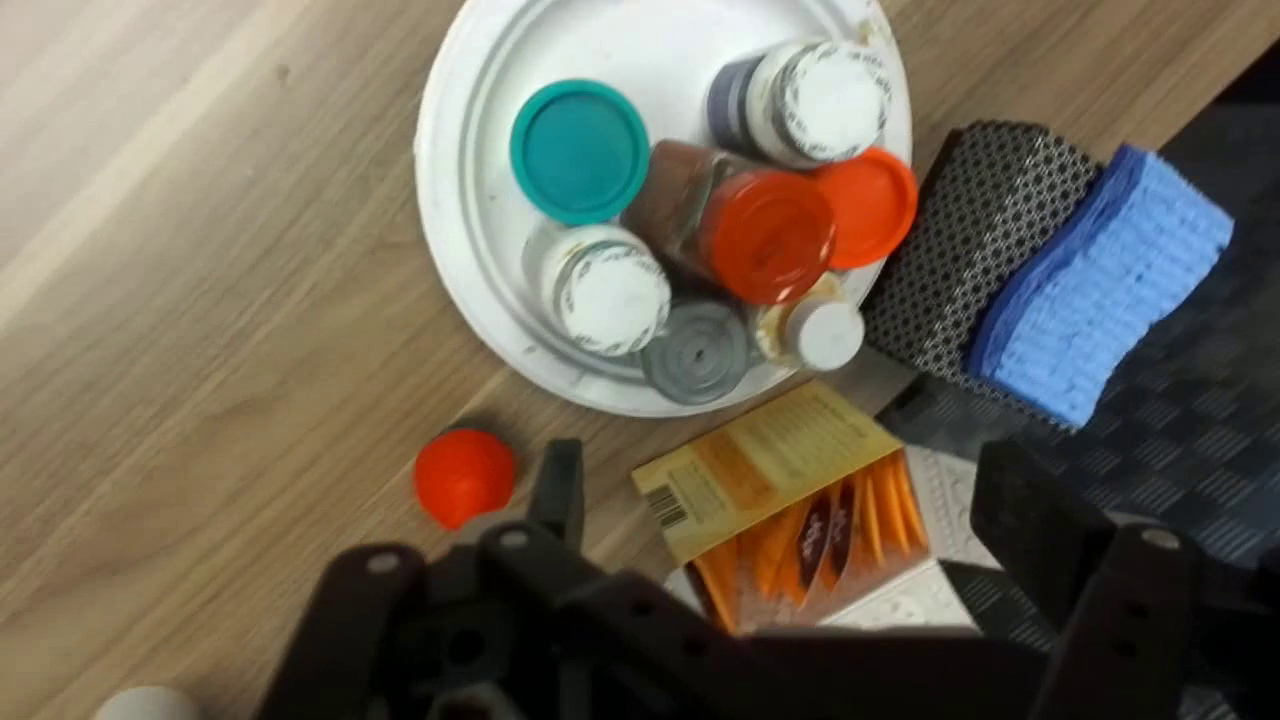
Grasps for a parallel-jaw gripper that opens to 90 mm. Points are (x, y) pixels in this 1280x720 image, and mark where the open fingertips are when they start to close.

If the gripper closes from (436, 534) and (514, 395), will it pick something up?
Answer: Yes

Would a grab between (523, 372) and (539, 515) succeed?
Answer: No

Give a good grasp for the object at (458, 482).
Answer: [[367, 466], [554, 463]]

